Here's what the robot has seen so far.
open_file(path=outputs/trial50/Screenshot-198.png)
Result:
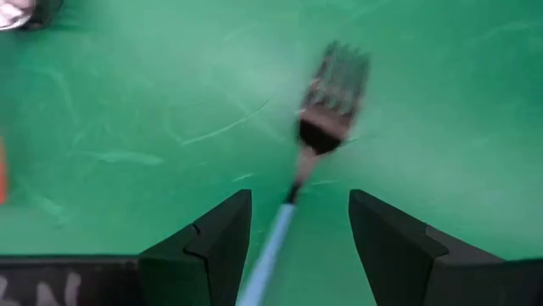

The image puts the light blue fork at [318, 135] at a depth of 150 mm.
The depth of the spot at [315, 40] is 151 mm.
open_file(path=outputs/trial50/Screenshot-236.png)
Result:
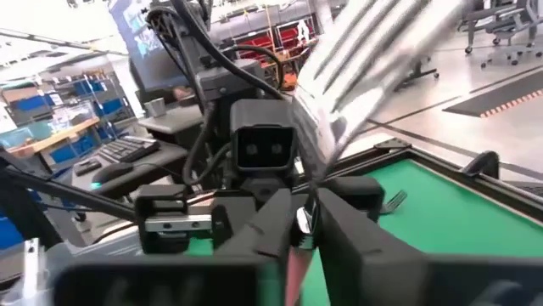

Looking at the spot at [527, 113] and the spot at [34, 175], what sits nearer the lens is the spot at [34, 175].
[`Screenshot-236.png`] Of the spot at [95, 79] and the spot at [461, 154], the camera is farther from the spot at [95, 79].
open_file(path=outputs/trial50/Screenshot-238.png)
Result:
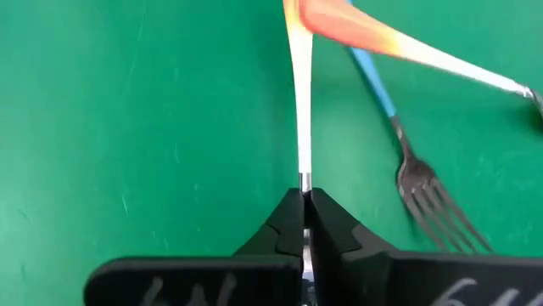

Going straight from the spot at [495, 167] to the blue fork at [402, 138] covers 52 mm.
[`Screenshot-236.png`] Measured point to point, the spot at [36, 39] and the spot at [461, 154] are 5421 mm apart.
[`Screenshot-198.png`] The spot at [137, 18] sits 154 mm from the camera.
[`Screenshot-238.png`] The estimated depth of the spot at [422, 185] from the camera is 146 mm.
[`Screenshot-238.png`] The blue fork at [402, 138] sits 152 mm from the camera.
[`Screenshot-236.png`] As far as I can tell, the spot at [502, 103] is 2649 mm from the camera.
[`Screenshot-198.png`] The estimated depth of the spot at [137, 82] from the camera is 154 mm.
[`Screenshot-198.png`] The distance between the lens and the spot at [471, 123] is 148 mm.
